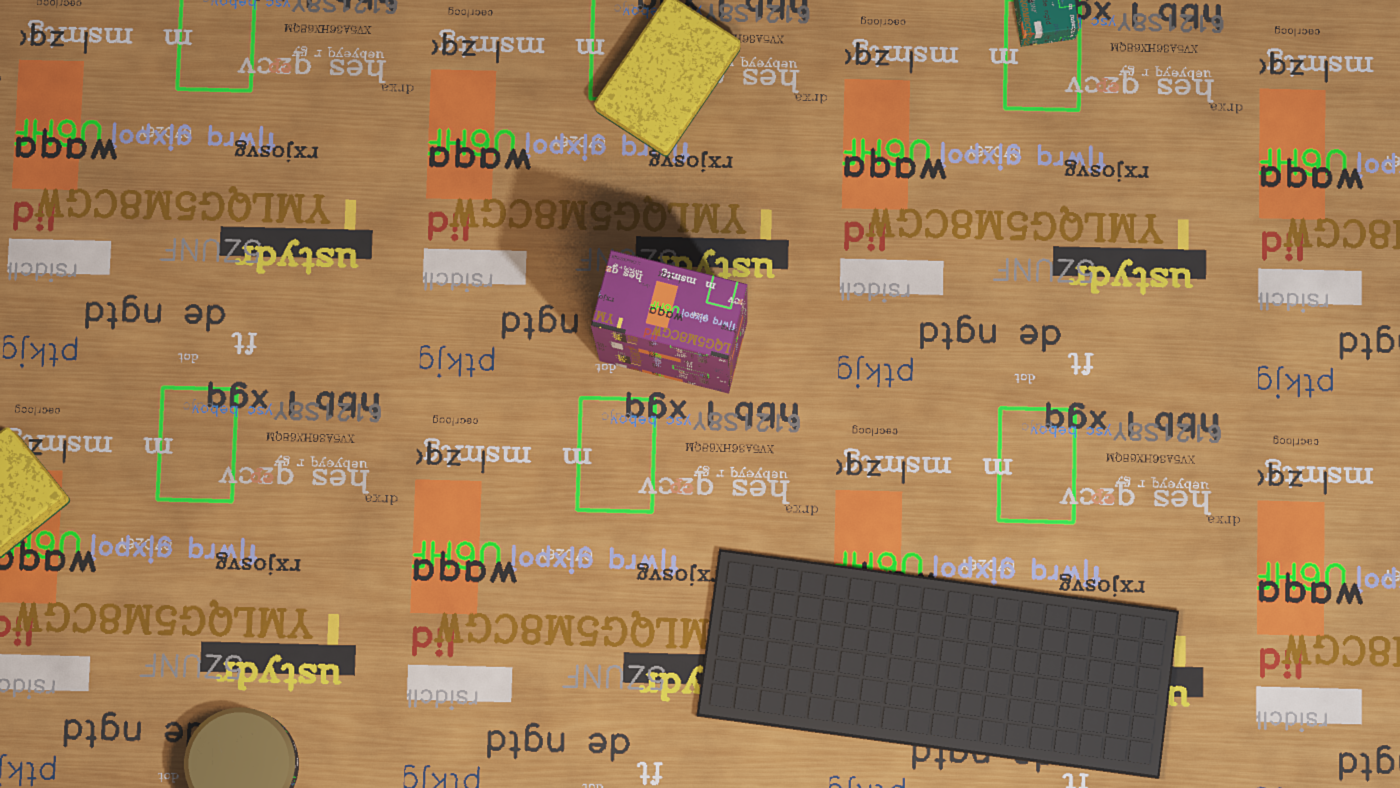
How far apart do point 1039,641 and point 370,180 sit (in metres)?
0.638

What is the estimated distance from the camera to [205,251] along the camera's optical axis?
2.980m

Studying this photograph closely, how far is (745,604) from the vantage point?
291.9 centimetres

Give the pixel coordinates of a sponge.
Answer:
(667, 76)

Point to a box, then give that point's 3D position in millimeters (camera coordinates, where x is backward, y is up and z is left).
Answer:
[670,321], at (-2794, 54, 22)

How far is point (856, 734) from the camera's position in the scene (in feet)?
9.525

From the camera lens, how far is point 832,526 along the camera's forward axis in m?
2.941

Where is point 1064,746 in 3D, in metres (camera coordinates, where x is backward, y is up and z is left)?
(-2.897, -0.270, -0.279)

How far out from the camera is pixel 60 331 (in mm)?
2972

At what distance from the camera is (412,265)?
2.976 m

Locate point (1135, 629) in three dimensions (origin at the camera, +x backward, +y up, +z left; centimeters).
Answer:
(-290.9, -18.1, -33.5)

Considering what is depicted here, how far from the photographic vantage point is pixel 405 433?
116.39 inches

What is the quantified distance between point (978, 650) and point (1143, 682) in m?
0.129

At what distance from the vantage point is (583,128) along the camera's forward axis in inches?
117.75

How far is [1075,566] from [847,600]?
180 millimetres

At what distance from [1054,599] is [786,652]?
211 mm
